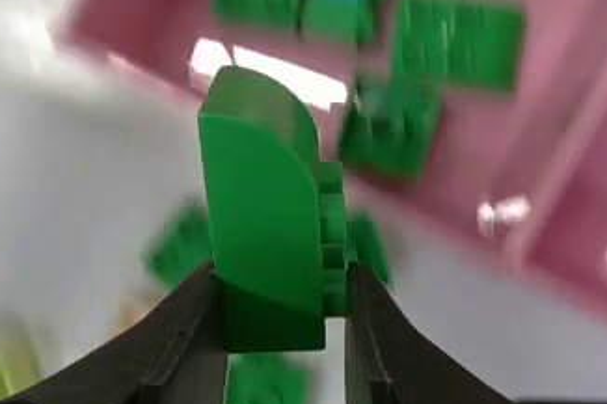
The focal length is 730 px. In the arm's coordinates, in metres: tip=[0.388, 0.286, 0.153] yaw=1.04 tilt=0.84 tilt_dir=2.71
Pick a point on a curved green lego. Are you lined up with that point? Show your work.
Curved green lego: at (274, 200)
Where the gripper would land if it went straight down: (285, 280)
Gap right in the picture ≈ 0.001 m
Gap up in the picture ≈ 0.018 m
Picture right, in the arm's axes = (cos(yaw), sin(yaw)) = (cos(1.04), sin(1.04)) = (0.506, 0.862)
Picture up, in the arm's axes = (-sin(yaw), cos(yaw)) = (-0.862, 0.506)
Move = gap right * picture right + gap up * picture up = 0.001 * (0.506, 0.862) + 0.018 * (-0.862, 0.506) = (-0.015, 0.010) m
Target = tip + move = (0.388, 0.286) + (-0.015, 0.010) = (0.373, 0.296) m
Distance to move = sqrt((-0.015)^2 + 0.010^2) = 0.018 m
Lined up (within 0.02 m)? 0.018 < 0.02, so yes
